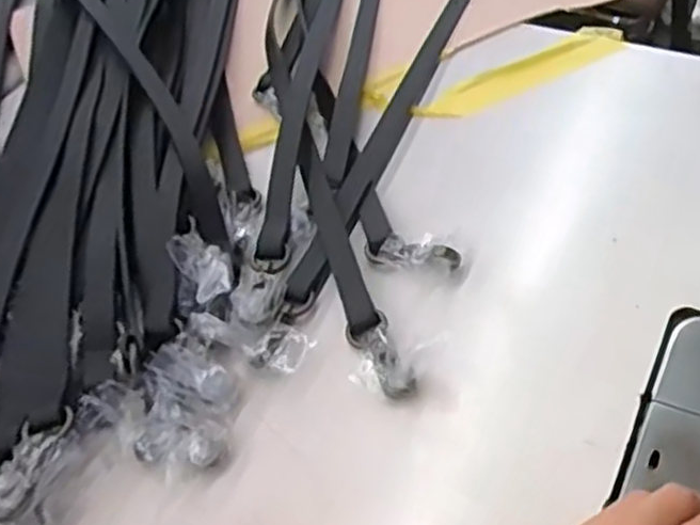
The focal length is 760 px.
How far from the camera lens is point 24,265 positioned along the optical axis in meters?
0.474

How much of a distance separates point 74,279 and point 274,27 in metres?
0.260

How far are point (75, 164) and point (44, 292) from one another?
0.352 feet

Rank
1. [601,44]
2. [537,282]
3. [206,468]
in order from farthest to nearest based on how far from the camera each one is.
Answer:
[601,44] > [537,282] > [206,468]

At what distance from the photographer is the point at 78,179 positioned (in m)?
0.517

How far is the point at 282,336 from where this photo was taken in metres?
0.418

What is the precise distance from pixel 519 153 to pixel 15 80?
15.48 inches

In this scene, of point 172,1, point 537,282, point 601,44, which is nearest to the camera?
point 537,282

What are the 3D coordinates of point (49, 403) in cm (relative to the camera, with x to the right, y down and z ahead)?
(-14.2, 6.9, 40.3)

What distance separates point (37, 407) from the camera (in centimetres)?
40.4

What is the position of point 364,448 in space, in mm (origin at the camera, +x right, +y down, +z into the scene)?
(9, 92, 381)

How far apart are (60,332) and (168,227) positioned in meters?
0.078

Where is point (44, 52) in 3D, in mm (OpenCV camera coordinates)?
(-229, -162, 649)

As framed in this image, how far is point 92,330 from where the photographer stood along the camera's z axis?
1.434ft

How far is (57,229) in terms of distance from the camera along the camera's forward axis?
19.32 inches

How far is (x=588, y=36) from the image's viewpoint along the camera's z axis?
560mm

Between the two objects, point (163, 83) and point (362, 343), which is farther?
point (163, 83)

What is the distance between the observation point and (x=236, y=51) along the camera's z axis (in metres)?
0.609

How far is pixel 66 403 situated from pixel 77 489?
42mm

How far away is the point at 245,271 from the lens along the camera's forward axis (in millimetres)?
451

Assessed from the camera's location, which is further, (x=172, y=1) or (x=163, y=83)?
(x=172, y=1)

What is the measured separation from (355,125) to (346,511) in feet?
0.873

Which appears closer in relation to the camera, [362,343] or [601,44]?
[362,343]
